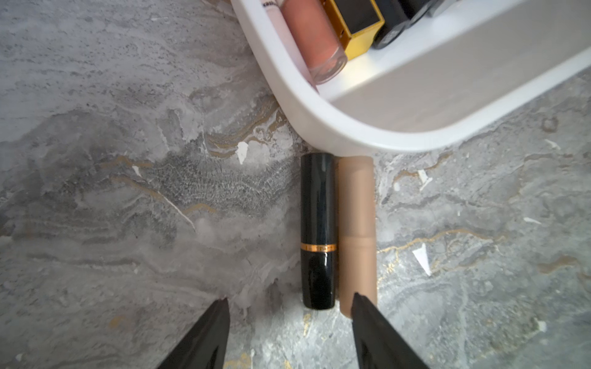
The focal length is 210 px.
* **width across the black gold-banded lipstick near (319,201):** 1.9 cm
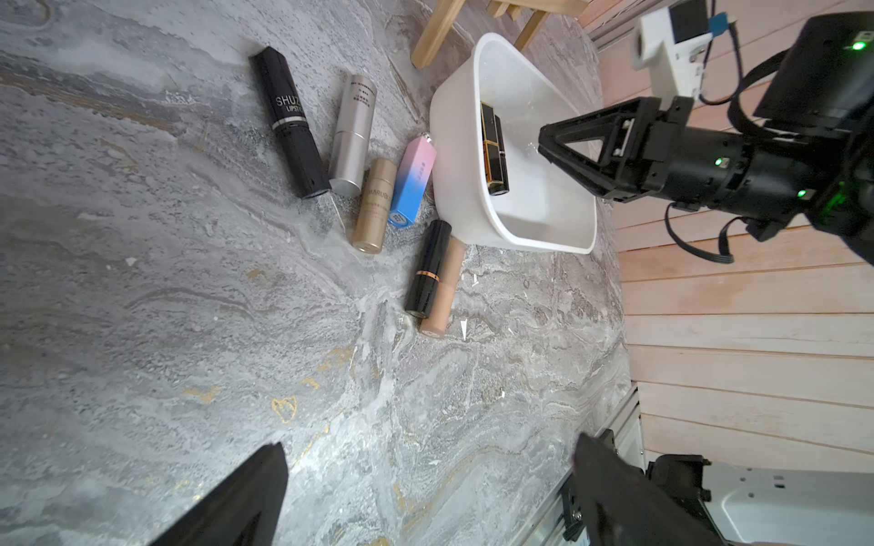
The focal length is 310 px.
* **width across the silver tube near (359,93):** 2.2 cm
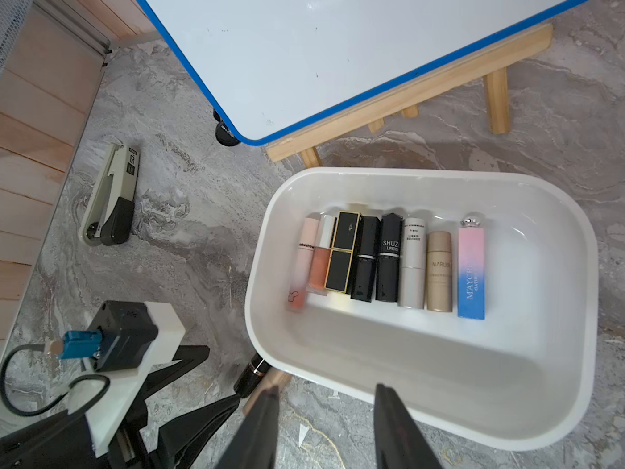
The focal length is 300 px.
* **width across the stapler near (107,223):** 6.3 cm
